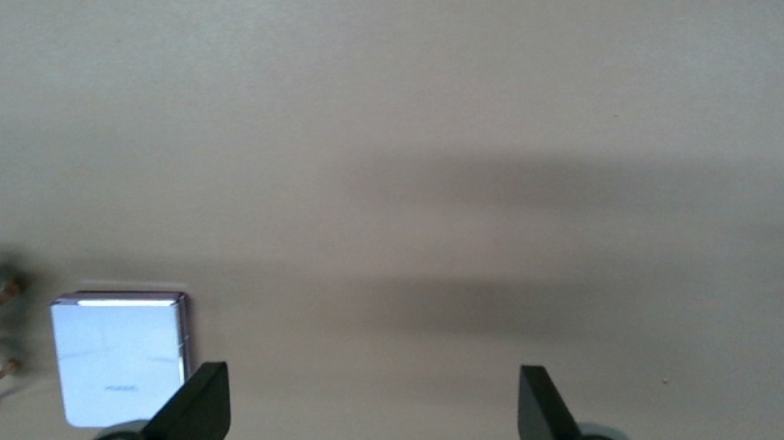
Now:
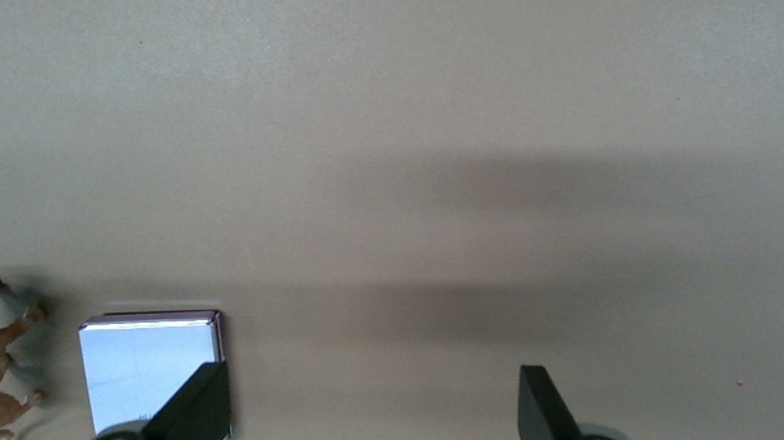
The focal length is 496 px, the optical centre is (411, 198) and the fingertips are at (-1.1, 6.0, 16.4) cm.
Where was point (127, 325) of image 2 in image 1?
[96, 303]
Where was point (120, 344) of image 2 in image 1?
[90, 320]
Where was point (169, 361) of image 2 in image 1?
[136, 337]
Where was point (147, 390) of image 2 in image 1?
[114, 364]
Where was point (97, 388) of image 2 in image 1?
[66, 360]
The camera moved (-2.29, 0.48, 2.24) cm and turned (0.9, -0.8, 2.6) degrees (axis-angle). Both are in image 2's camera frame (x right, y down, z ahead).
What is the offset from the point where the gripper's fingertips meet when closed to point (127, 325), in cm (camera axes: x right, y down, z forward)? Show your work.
Same point in image 1: (96, 303)
Lens distortion: small
Corrected for the turn = (96, 303) rotated by (-0.9, 0.8, -2.6) degrees = (110, 324)
Disparity in x = 110 - 127 = -17 px
Pixels from centre = 110 - 411 = -301 px
Depth = (focal length * move right - pixels from centre * move ahead) / disparity = (496 * (-2.29) - (-301) * 2.24) / (-17) = (-1135.84 - (-674.24)) / (-17) = -461.6 / (-17) = 27.2 cm
Right of the camera: about -15.8 cm
Down from the camera: about 7.0 cm
Offset = (right, down, depth) - fingertips = (-15.8, 7.0, 27.2) - (-1.1, 6.0, 16.4) = (-14.7, 1.0, 10.8) cm
Between the fingers? no
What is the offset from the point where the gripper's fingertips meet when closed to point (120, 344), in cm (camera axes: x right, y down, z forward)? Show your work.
Same point in image 1: (90, 320)
Lens distortion: small
Corrected for the turn = (90, 320) rotated by (-0.9, 0.8, -2.6) degrees = (104, 341)
Disparity in x = 104 - 120 = -16 px
Pixels from centre = 104 - 411 = -307 px
Depth = (focal length * move right - pixels from centre * move ahead) / disparity = (496 * (-2.29) - (-307) * 2.24) / (-16) = (-1135.84 - (-687.68)) / (-16) = -448.16 / (-16) = 28.0 cm
Right of the camera: about -16.7 cm
Down from the camera: about 8.4 cm
Offset = (right, down, depth) - fingertips = (-16.7, 8.4, 28.0) - (-1.1, 6.0, 16.4) = (-15.6, 2.4, 11.6) cm
Between the fingers? no
